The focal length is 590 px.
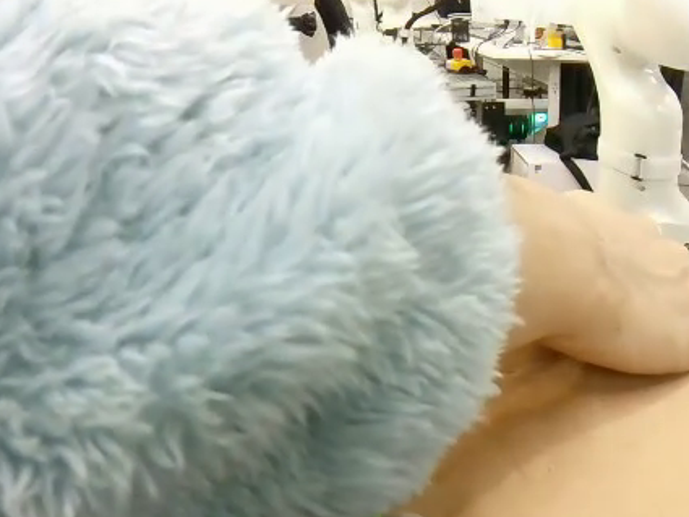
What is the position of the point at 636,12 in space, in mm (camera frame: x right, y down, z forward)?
(317, -270, 544)

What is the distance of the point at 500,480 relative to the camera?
0.537 ft

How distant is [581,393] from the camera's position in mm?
195

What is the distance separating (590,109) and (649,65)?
176.7 cm

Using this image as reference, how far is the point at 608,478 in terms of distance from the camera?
0.159 meters

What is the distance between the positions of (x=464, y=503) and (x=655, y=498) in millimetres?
60

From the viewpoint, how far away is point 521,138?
9.061 ft

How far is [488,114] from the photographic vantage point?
7.350ft

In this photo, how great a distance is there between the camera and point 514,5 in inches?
82.58

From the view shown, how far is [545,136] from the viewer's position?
2.201 metres

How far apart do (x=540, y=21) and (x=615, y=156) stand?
165.4cm

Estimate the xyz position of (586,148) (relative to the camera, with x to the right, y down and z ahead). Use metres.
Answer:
(0.920, -0.430, 2.091)

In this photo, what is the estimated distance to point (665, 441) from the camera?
0.554 feet

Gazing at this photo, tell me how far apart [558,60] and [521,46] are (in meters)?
0.165

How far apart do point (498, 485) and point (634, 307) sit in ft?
0.255

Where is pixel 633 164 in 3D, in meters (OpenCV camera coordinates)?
(0.352, -0.120, 0.654)

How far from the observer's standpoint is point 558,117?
2.295 meters
